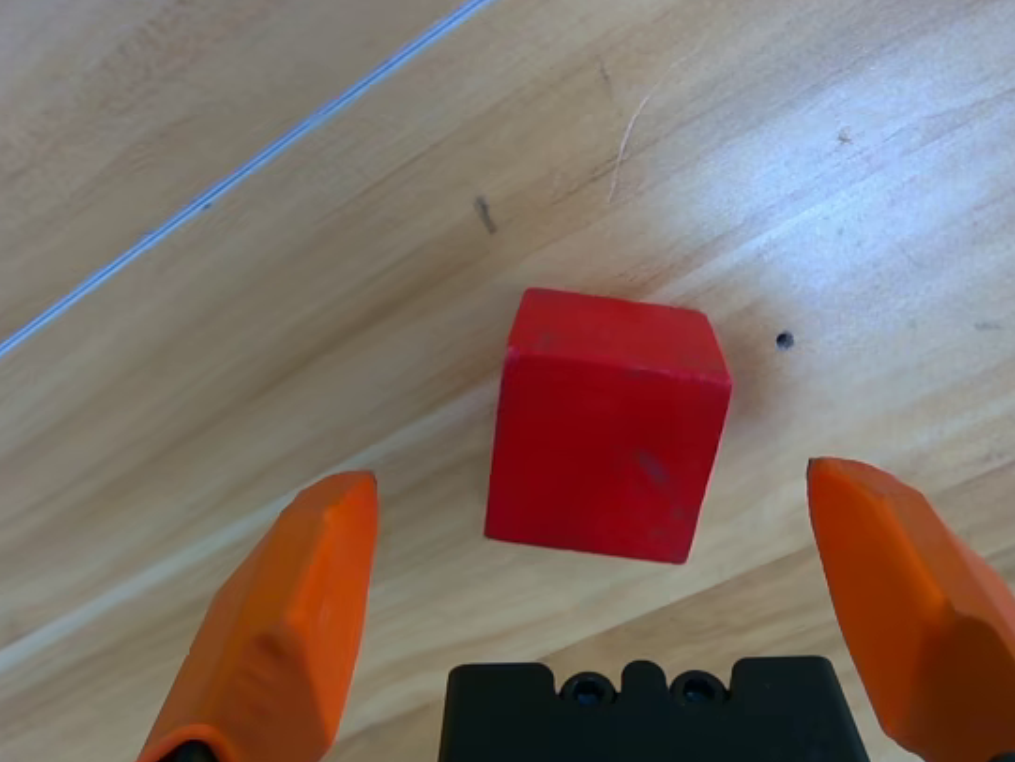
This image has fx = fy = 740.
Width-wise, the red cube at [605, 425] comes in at 0.039 m.
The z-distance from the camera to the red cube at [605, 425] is 0.130 m.
